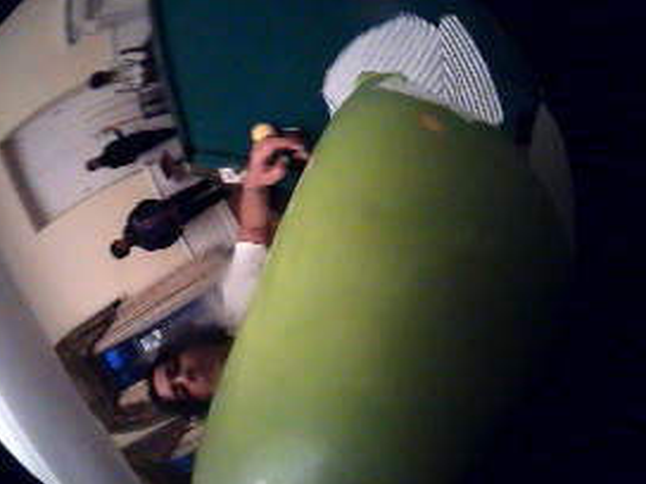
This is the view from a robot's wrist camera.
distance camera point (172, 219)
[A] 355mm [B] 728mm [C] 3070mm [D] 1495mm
D
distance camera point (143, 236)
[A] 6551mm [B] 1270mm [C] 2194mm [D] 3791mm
B
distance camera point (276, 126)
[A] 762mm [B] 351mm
B
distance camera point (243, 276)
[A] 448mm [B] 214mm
A
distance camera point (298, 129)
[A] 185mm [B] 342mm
B
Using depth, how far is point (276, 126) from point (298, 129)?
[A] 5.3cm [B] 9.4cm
A
